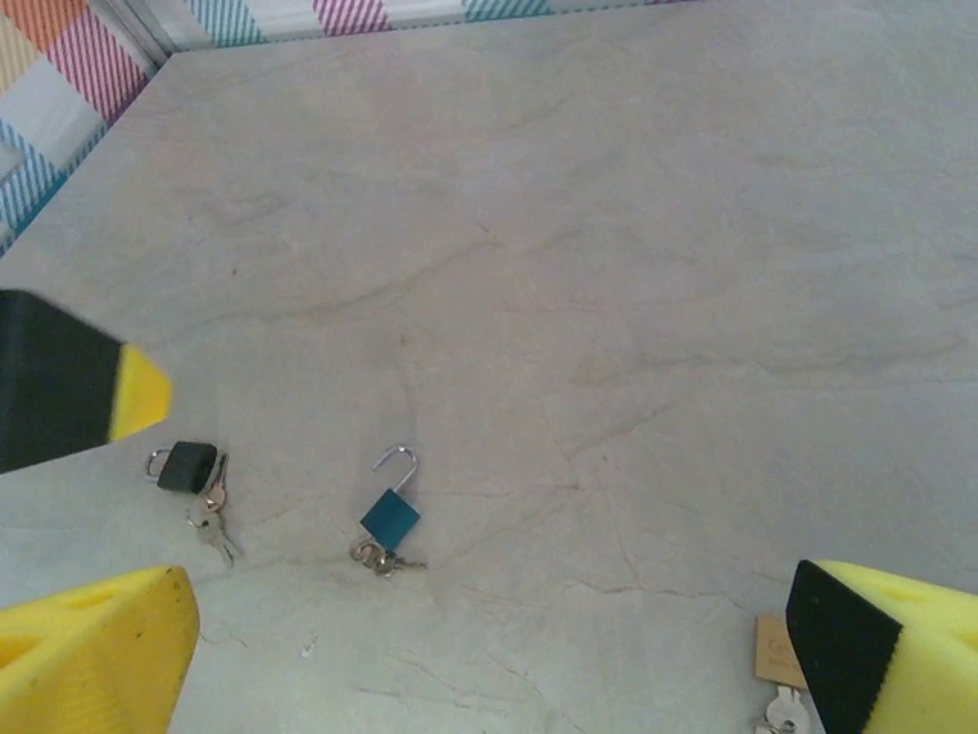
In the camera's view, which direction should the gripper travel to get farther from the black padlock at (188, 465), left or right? right
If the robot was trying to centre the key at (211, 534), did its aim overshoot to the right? yes
